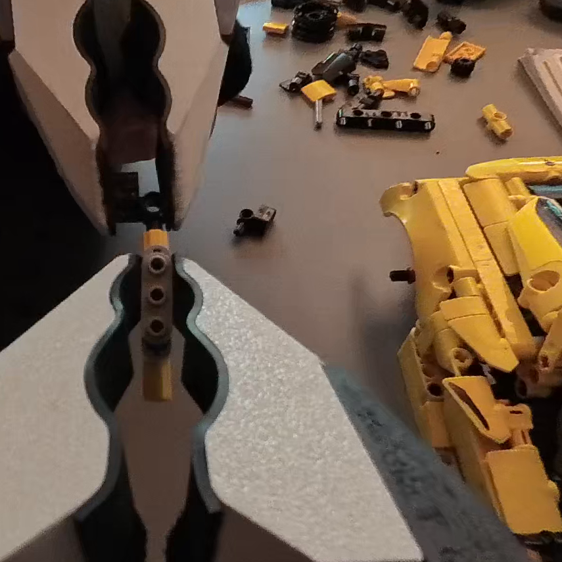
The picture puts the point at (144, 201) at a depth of 0.15 meters.
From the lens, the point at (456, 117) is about 0.36 meters away.
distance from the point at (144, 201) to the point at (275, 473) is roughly 0.10 meters
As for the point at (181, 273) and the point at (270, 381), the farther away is the point at (181, 273).
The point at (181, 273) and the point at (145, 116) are 0.12 meters apart.
